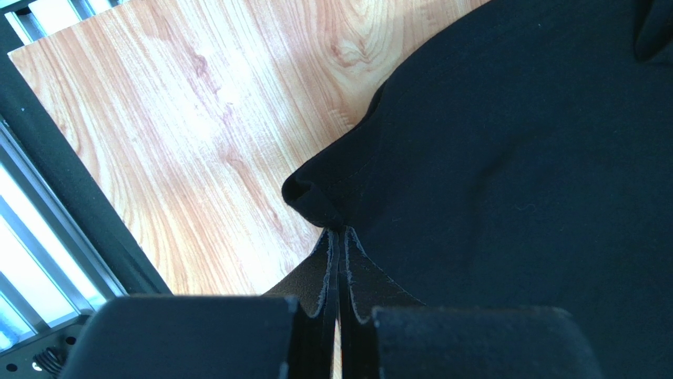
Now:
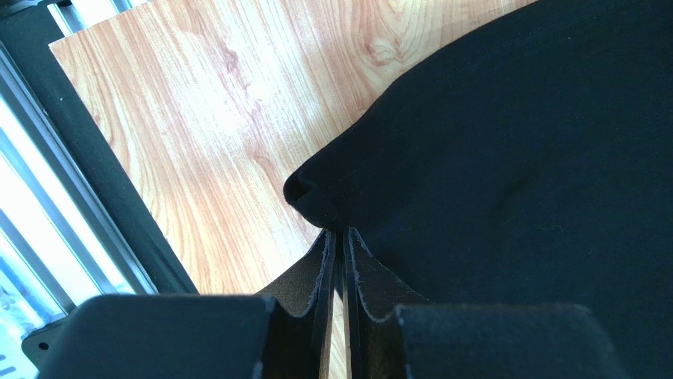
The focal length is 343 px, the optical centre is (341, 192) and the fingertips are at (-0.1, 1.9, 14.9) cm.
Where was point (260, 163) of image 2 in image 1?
[234, 166]
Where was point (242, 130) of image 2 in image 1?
[214, 134]
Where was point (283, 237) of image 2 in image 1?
[260, 238]
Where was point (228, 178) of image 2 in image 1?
[202, 182]
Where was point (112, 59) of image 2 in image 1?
[76, 67]
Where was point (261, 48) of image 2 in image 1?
[229, 52]
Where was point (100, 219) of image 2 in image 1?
[69, 231]
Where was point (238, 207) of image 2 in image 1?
[213, 211]
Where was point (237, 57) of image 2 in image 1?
[206, 61]
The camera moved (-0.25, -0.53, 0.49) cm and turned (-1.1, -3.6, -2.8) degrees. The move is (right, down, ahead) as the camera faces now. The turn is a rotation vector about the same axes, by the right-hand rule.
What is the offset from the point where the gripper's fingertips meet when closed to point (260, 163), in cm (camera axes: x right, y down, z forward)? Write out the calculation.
In image 1: (234, 166)
Lens distortion: small
With the camera's turn undone = (234, 166) rotated by (1.1, 3.6, 2.8) degrees = (259, 155)
Shift in y = 155 - 163 = -8 px, too small to triangulate
Depth ≈ 20.6 cm
Right of the camera = (x - centre x) × depth / focal length = (260 - 341) × 20.6 / 343 = -4.9 cm
Down from the camera = (y - centre y) × depth / focal length = (163 - 192) × 20.6 / 343 = -1.7 cm
Offset = (right, down, depth) - fingertips = (-4.9, -1.7, 20.6) - (-0.1, 1.9, 14.9) = (-4.8, -3.6, 5.7) cm
Between the fingers? no
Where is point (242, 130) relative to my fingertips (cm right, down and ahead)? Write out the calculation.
In image 1: (214, 134)
Lens distortion: small
With the camera's turn undone = (214, 134) rotated by (1.1, 3.6, 2.8) degrees = (241, 123)
Shift in y = 123 - 130 = -7 px, too small to triangulate
Depth ≈ 19.9 cm
Right of the camera = (x - centre x) × depth / focal length = (242 - 341) × 19.9 / 343 = -5.7 cm
Down from the camera = (y - centre y) × depth / focal length = (130 - 192) × 19.9 / 343 = -3.6 cm
Offset = (right, down, depth) - fingertips = (-5.7, -3.6, 19.9) - (-0.1, 1.9, 14.9) = (-5.6, -5.5, 5.0) cm
Between the fingers? no
